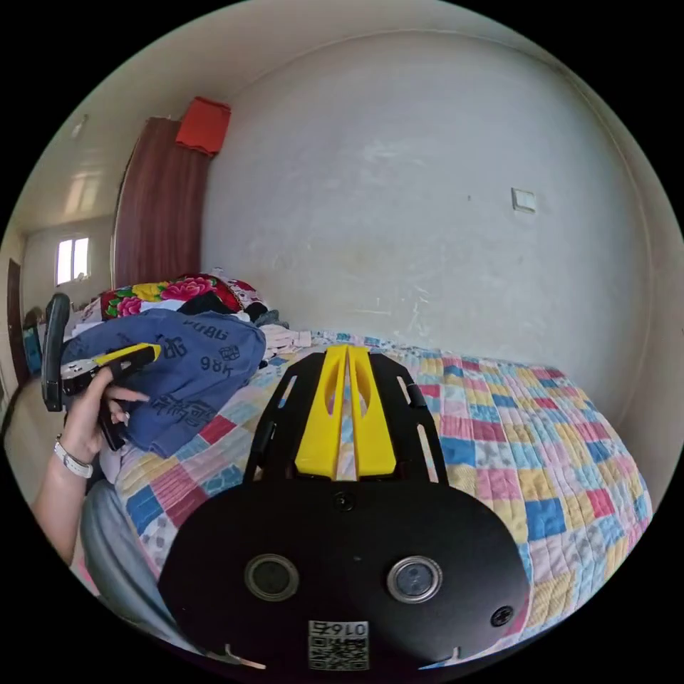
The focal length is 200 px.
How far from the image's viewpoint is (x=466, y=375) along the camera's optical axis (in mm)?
515

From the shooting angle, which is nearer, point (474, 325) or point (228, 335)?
point (228, 335)

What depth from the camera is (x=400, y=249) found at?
0.679 meters

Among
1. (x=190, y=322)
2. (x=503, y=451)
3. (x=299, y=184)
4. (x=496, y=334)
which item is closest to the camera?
(x=503, y=451)

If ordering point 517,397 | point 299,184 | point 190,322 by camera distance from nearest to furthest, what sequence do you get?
point 517,397
point 190,322
point 299,184

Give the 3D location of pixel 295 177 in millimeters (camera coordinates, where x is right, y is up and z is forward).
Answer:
(-236, 824, 741)

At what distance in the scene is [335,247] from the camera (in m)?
0.779

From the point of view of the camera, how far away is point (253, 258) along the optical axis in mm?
976

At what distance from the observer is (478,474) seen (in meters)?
0.212

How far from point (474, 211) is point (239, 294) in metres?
1.037

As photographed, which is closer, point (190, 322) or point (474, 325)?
point (190, 322)

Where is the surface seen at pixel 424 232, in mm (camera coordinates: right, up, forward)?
(291, 418, 622)

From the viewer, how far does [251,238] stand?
37.23 inches

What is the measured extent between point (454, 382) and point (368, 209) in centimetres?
69.4

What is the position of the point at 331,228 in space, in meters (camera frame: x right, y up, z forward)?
(-0.053, 0.504, 0.758)

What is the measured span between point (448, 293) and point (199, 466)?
82.5 cm

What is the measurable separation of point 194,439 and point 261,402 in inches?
6.51

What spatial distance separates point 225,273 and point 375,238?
0.878 m

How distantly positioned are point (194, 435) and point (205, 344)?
26.4 cm

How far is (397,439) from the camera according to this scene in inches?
2.61

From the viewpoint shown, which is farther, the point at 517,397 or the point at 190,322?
the point at 190,322

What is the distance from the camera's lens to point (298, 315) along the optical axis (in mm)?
954

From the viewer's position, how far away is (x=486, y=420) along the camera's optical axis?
1.080ft
